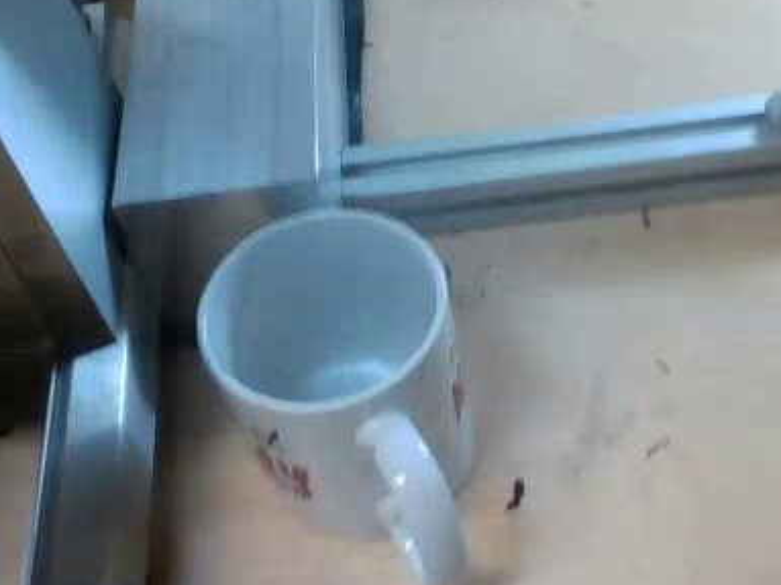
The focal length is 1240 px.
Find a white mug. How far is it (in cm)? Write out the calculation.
Pixel: (331, 367)
Edges: (305, 215), (364, 538)
Size in pixels = √((364 - 305)² + (538 - 215)²) = 328 px
Actual size ≈ 11.6 cm
Depth = focal length · actual size / size in pixels = 1240 · 11.6 / 328 = 43.9 cm
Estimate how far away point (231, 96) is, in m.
0.478
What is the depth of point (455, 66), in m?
0.587
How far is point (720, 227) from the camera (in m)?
0.513
